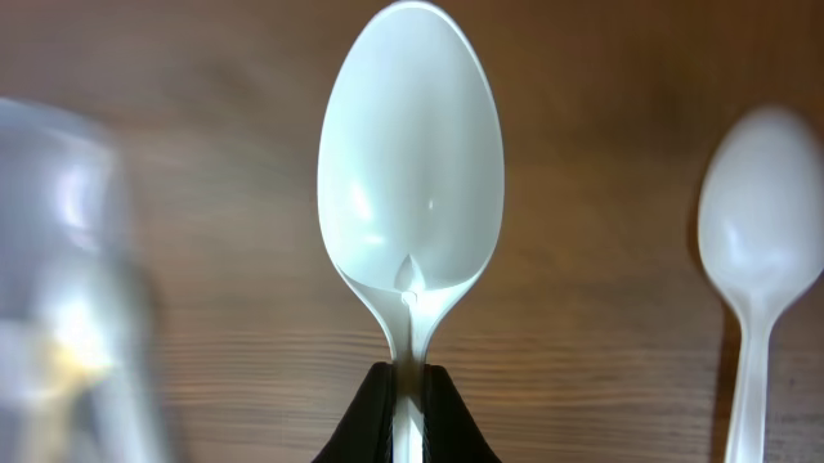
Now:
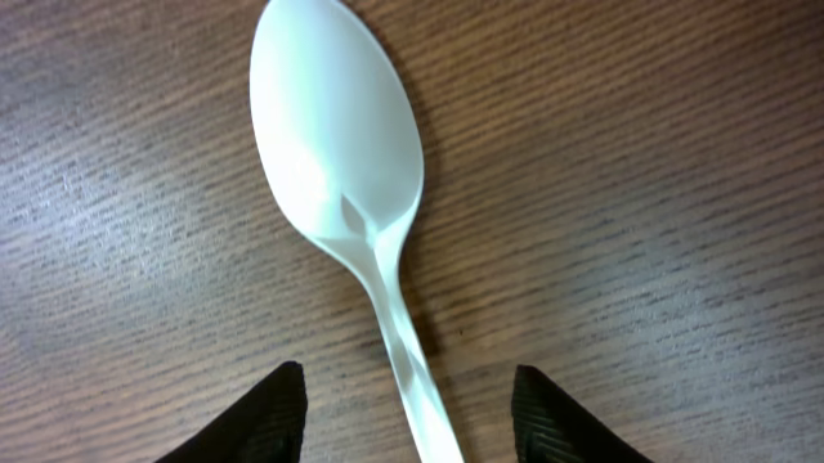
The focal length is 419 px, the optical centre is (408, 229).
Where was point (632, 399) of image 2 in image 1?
out of view
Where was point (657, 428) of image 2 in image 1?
out of view
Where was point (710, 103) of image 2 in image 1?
out of view
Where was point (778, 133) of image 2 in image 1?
out of view
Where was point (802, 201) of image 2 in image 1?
out of view
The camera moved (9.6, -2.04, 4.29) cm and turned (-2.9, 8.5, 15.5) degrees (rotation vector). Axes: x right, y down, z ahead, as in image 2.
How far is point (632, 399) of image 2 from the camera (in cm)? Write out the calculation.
Same point in image 1: out of view, so can't triangulate
Depth ~ 11.6 cm
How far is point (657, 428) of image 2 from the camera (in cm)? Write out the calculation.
Same point in image 1: out of view, so can't triangulate
Depth ~ 11.8 cm
